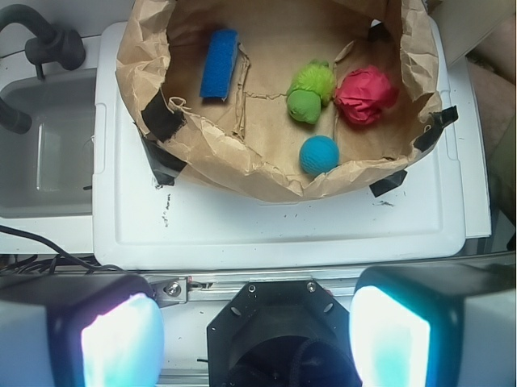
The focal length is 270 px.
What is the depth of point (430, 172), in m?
0.29
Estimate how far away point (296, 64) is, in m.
0.31
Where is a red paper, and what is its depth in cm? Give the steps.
Position in the image: (365, 93)
Endpoints: (344, 114), (385, 75)
Apparent span = √((385 - 344)² + (114 - 75)²) = 57 px
Actual span ≈ 5.3 cm
Depth = focal length · actual span / apparent span = 270 · 5.3 / 57 = 25.1 cm
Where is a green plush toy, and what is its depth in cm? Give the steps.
Position in the image: (311, 90)
Endpoints: (292, 81), (329, 100)
Apparent span = √((329 - 292)² + (100 - 81)²) = 42 px
Actual span ≈ 4.4 cm
Depth = focal length · actual span / apparent span = 270 · 4.4 / 42 = 28.3 cm
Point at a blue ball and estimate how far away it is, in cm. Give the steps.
Position in the image: (320, 151)
Endpoints: (300, 161), (338, 148)
Apparent span = √((338 - 300)² + (161 - 148)²) = 40 px
Actual span ≈ 3.9 cm
Depth = focal length · actual span / apparent span = 270 · 3.9 / 40 = 26.3 cm
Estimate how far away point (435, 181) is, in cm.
28.9
